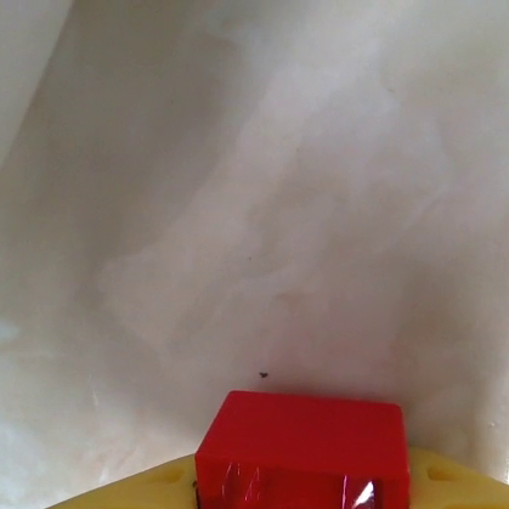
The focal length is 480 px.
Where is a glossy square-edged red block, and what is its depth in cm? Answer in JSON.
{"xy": [304, 479], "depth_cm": 7.4}
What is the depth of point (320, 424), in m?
0.083
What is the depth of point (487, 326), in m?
0.082
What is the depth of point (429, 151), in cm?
7.5
